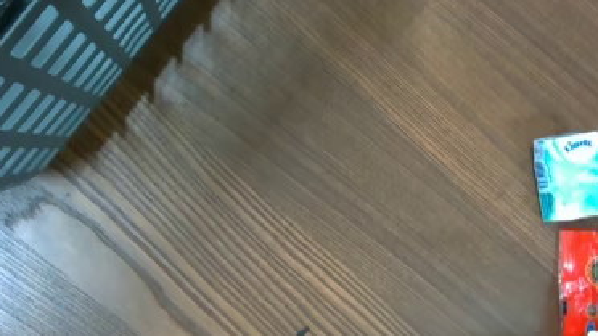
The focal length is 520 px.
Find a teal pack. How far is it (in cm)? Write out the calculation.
Location: (569, 166)
Edges: (565, 135), (577, 218)
Size in pixels = √((577 - 565)² + (218 - 135)²) = 84 px
Physical size ≈ 7.1 cm
Depth = focal length × physical size / size in pixels = 520 × 7.1 / 84 = 44.0 cm
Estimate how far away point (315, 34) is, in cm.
43.9
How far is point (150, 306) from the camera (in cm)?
42.5
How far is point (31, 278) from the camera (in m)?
0.413
